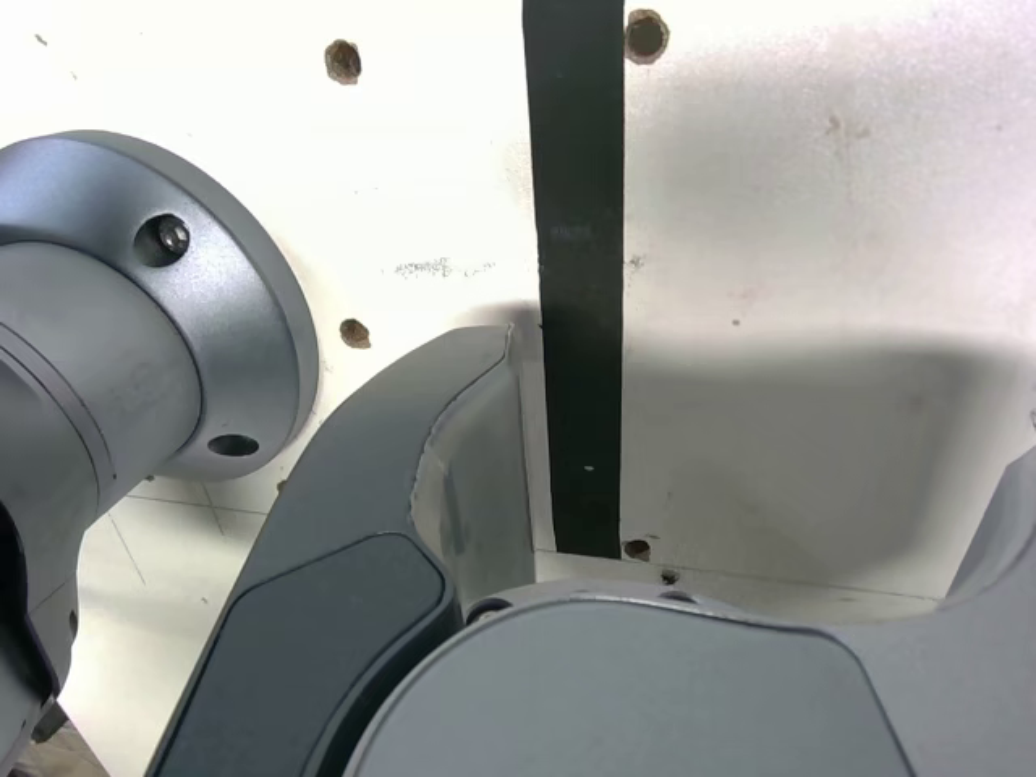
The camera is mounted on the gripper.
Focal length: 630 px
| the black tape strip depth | 12.5 centimetres |
